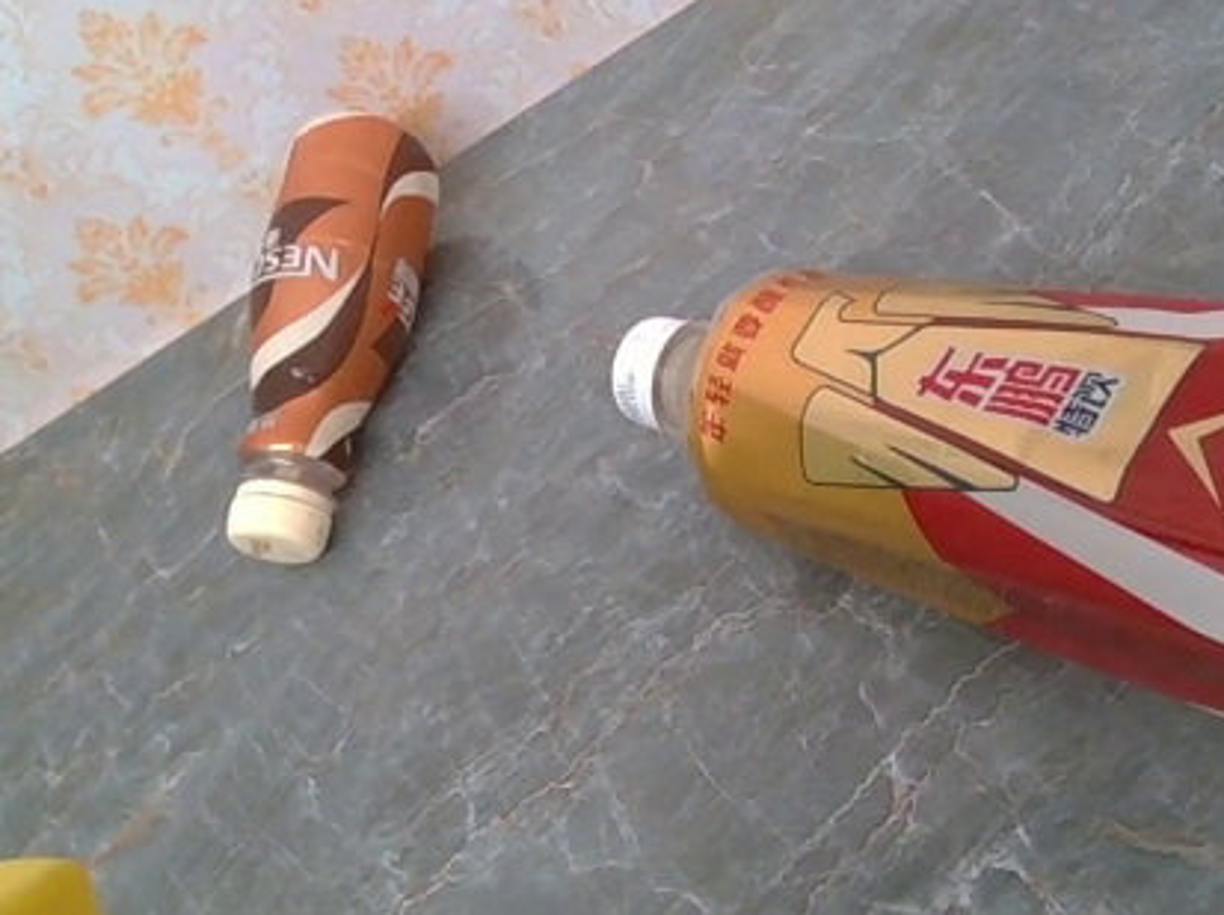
1. Reading the objects left to right like words in a sentence, does the amber bottle at (1050, 495) come before or after the brown-red bottle at (330, 315)?
after
2. Would light from a torch held at the amber bottle at (1050, 495) have to travel left or right across the picture to reach the brown-red bottle at (330, 315)?
left
3. For a time-of-flight sensor at the lens, would the amber bottle at (1050, 495) or the brown-red bottle at (330, 315) return its echo later? Answer the amber bottle at (1050, 495) or the brown-red bottle at (330, 315).
the brown-red bottle
4. Suppose a person claims the amber bottle at (1050, 495) is closer to the lens than the brown-red bottle at (330, 315). Is that person right or wrong?
right
